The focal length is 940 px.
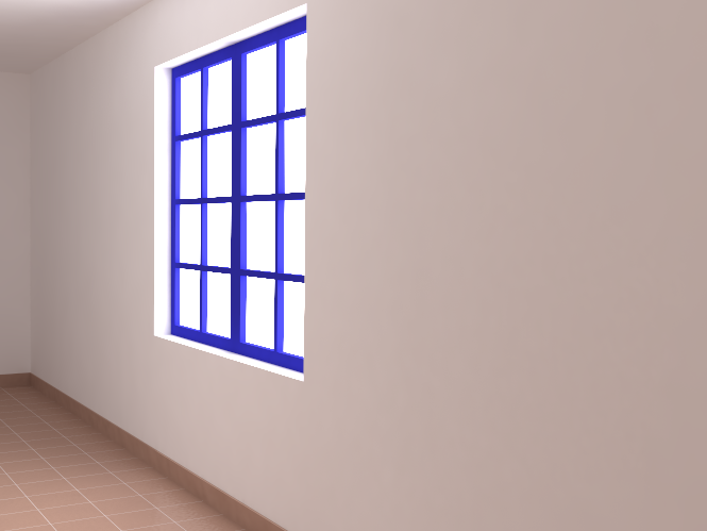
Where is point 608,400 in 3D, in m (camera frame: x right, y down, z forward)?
(0.61, 0.32, 2.26)

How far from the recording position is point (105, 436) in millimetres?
5807

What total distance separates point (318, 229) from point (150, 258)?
1892 mm

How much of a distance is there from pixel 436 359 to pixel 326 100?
43.4 inches

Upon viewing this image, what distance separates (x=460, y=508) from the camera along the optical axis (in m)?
2.77

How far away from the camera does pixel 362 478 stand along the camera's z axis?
3.25 metres

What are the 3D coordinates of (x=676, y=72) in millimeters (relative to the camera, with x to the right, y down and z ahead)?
(714, -425, 2074)

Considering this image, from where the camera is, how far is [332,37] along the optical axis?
3.39m

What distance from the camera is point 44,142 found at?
23.6 ft

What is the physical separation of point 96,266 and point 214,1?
7.59 ft

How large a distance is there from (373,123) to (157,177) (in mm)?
2201

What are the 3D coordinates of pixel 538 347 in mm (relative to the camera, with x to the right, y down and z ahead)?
(486, 215, 2471)

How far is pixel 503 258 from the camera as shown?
2.59 m

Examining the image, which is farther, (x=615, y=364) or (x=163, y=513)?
(x=163, y=513)

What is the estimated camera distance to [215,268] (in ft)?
15.1

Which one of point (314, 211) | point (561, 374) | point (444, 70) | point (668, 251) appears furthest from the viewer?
point (314, 211)

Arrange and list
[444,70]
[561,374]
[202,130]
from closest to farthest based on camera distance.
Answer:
1. [561,374]
2. [444,70]
3. [202,130]

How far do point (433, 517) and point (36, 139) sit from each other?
5.55m

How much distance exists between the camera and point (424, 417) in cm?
292

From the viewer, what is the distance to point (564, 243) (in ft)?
7.83

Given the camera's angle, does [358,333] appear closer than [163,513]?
Yes

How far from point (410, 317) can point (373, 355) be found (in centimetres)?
26
